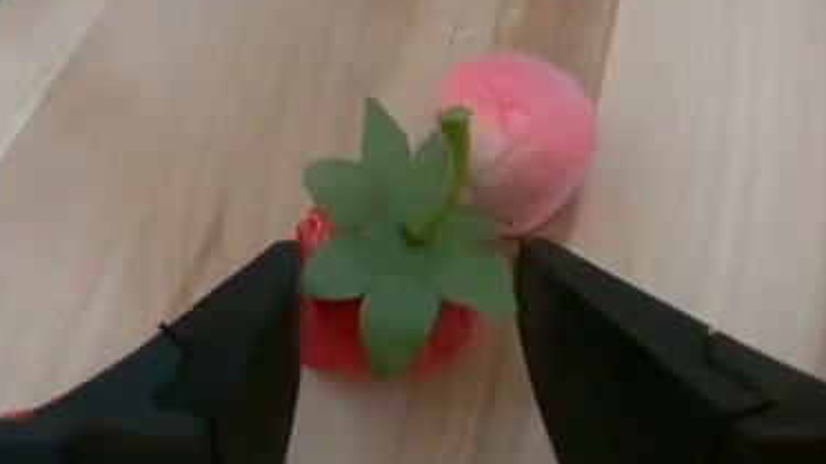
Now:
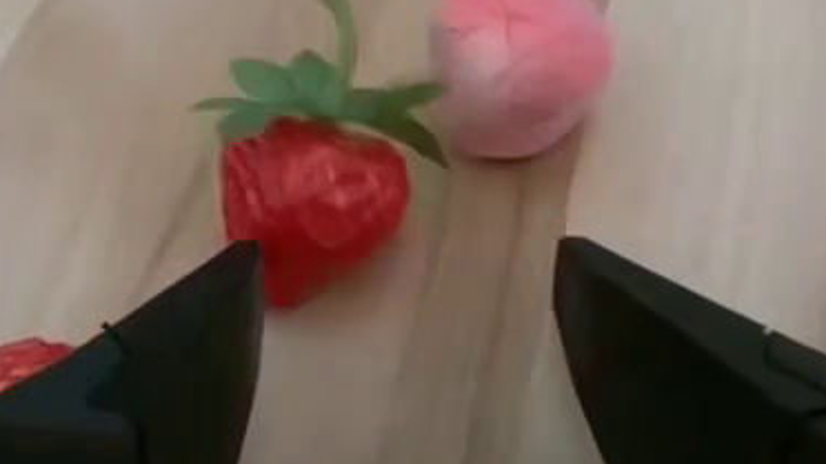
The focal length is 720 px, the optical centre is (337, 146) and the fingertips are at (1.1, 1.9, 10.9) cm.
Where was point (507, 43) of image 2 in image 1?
[503, 128]
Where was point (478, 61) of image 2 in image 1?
[479, 144]
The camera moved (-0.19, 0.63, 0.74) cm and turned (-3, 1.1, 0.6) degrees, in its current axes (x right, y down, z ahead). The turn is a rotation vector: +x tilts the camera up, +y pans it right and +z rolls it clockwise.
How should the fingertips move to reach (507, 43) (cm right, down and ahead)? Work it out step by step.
In image 1: (503, 128)
Lens distortion: small
Without the rotation = (503, 128) rotated by (3, -1.1, -0.6) degrees = (489, 89)
Shift in y = 89 − 43 = 46 px
Pixels from centre = 89 − 146 = -57 px
Depth = (focal length × move down − pixels from centre × move ahead) / shift = (720 × 0.63 − (-57) × 0.74) / 46 = (453.6 − (-42.18)) / 46 = 495.78 / 46 = 10.8 cm
Right of the camera = (x − centre x) × depth / focal length = (507 − 337) × 10.8 / 720 = 2.6 cm
Down from the camera = (y − centre y) × depth / focal length = (43 − 146) × 10.8 / 720 = -1.5 cm
Offset = (right, down, depth) − fingertips = (2.6, -1.5, 10.8) − (1.1, 1.9, 10.9) = (1.5, -3.4, -0.1) cm
Between the fingers? no
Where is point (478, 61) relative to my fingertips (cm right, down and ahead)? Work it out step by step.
In image 1: (479, 144)
Lens distortion: small
Without the rotation = (479, 144) rotated by (3, -1.1, -0.6) degrees = (465, 105)
Shift in y = 105 − 61 = 44 px
Pixels from centre = 105 − 146 = -41 px
Depth = (focal length × move down − pixels from centre × move ahead) / shift = (720 × 0.63 − (-41) × 0.74) / 44 = (453.6 − (-30.34)) / 44 = 483.94 / 44 = 11.0 cm
Right of the camera = (x − centre x) × depth / focal length = (478 − 337) × 11.0 / 720 = 2.2 cm
Down from the camera = (y − centre y) × depth / focal length = (61 − 146) × 11.0 / 720 = -1.3 cm
Offset = (right, down, depth) − fingertips = (2.2, -1.3, 11.0) − (1.1, 1.9, 10.9) = (1.1, -3.2, 0.1) cm
Between the fingers? no
